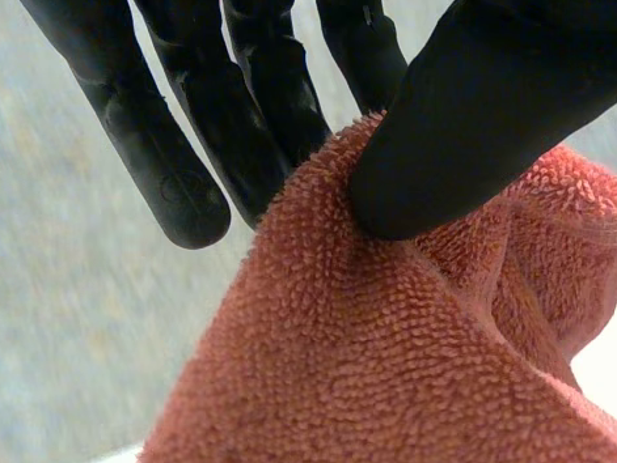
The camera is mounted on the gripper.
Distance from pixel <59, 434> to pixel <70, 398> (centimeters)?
5.2cm

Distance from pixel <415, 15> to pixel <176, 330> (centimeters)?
58.1cm

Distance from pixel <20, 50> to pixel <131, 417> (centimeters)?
51.0cm

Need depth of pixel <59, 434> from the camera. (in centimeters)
70.6cm

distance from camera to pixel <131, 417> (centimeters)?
72.1cm

